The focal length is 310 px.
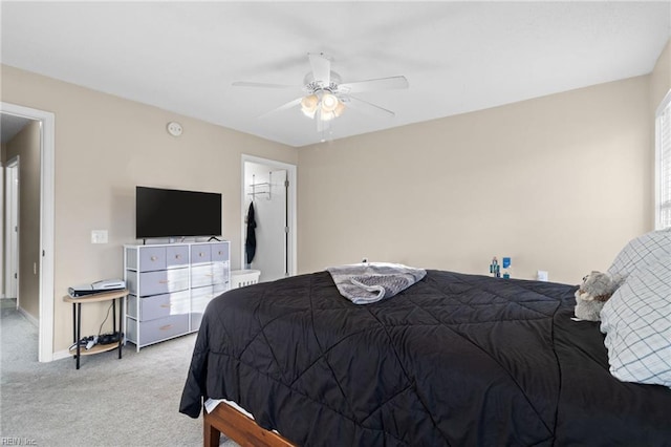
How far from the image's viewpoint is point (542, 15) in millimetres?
1934

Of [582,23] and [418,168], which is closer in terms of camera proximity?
[582,23]

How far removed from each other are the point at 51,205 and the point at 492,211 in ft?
14.0

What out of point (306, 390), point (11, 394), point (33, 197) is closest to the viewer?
point (306, 390)

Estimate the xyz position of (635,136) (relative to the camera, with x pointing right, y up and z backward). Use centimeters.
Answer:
(261, 75, -272)

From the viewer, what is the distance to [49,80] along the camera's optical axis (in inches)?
109

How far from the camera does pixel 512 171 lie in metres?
3.32

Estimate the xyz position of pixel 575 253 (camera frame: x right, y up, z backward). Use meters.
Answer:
(2.29, -0.29, -3.00)

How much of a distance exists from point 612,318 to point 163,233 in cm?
357

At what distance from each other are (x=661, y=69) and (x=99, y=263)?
5.04 meters

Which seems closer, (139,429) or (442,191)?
(139,429)

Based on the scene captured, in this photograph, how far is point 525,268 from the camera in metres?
3.25

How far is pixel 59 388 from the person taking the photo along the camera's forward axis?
229 cm

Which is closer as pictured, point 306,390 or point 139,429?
point 306,390

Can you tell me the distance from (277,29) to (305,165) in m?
3.02

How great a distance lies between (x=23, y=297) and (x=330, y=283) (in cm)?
463

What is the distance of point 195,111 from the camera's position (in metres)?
3.58

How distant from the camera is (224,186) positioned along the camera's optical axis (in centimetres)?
414

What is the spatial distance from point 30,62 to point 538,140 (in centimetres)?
456

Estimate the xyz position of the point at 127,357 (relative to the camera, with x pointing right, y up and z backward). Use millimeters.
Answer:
(-1886, -1211, -2840)

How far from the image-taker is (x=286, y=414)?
1.28 meters

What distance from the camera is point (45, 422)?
6.24 ft

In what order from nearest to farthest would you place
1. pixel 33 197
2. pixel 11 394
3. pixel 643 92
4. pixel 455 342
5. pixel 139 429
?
pixel 455 342
pixel 139 429
pixel 11 394
pixel 643 92
pixel 33 197
